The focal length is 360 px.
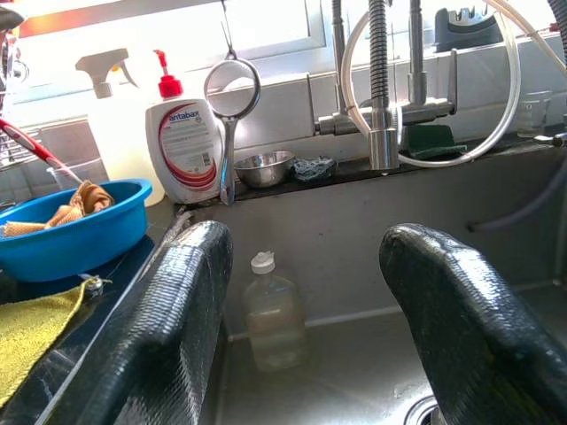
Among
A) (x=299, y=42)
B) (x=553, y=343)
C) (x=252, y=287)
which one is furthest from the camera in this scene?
(x=299, y=42)

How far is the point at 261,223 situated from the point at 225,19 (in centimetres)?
28.7

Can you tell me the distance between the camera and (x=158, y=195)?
49.9cm

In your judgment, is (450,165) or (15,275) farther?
(450,165)

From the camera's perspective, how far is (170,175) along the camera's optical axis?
0.467m

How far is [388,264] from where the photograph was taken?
0.100 m

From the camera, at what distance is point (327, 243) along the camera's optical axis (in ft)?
1.686

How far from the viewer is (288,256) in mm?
517

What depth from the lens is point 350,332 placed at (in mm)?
541

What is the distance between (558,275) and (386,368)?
31.8 cm

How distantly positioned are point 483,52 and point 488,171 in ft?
0.550

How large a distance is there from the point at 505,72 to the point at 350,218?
30.4 centimetres

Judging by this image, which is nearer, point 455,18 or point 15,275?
point 15,275

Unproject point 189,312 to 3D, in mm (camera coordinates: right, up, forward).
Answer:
(-17, -17, 61)

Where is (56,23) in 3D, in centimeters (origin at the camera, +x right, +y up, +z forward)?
(-31.0, 25.5, 47.1)

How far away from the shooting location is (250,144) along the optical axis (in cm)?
52.2

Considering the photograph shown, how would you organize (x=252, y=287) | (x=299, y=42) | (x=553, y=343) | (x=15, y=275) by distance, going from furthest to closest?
(x=299, y=42)
(x=252, y=287)
(x=15, y=275)
(x=553, y=343)

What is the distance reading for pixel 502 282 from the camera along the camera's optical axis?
0.064 meters

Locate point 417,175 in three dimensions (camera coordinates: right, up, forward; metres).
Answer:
(0.181, 0.051, 0.486)

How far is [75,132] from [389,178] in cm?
44.6

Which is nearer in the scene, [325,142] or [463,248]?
[463,248]

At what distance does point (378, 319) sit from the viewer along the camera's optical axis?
555 millimetres

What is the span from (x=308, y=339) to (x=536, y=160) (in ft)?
1.353
